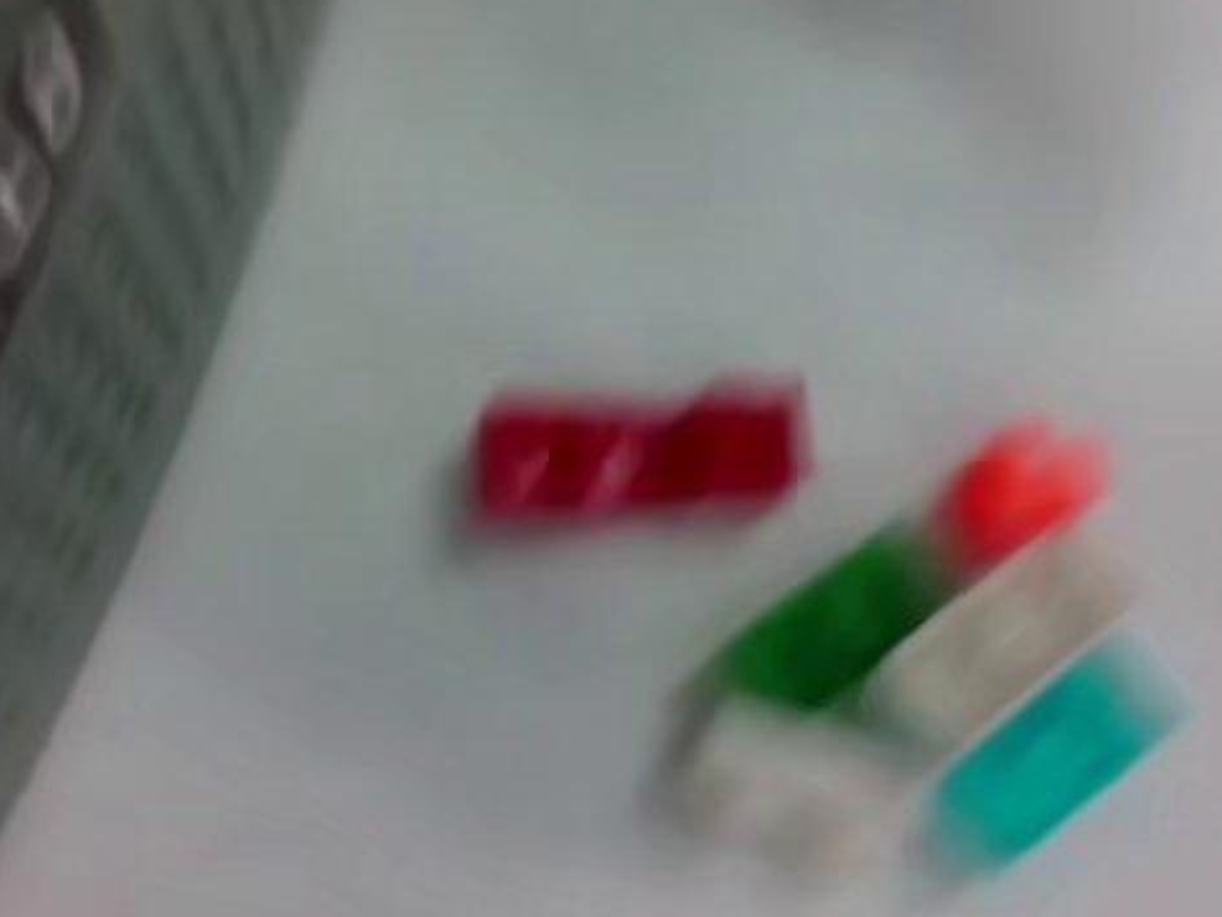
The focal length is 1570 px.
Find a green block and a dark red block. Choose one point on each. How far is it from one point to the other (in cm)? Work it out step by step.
Green block: at (819, 641), depth ≈ 24.4 cm
Dark red block: at (560, 457), depth ≈ 24.9 cm
Gap across the image ≈ 4.9 cm
Depth gap = 24.9 - 24.4 = 0.5 cm
Straight-line distance = √(gap across the image² + depth gap²) = √(4.9² + 0.5²) = 4.9 cm
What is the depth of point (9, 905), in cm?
23.8
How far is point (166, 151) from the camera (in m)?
0.192
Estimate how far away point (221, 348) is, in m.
0.260
